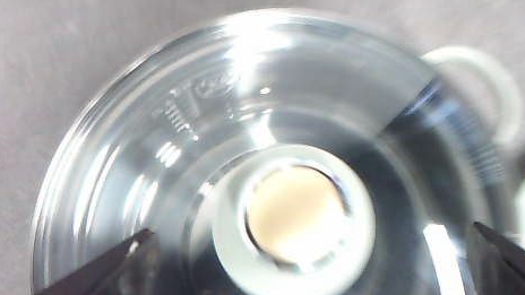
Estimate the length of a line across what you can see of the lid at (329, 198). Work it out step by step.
Physical span: about 23.5 cm
Endpoints: (40, 198), (505, 198)
Span in pixels = 505 - 40 = 465 px
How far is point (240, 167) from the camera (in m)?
0.235
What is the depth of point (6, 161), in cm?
39.5
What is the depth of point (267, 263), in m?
0.203
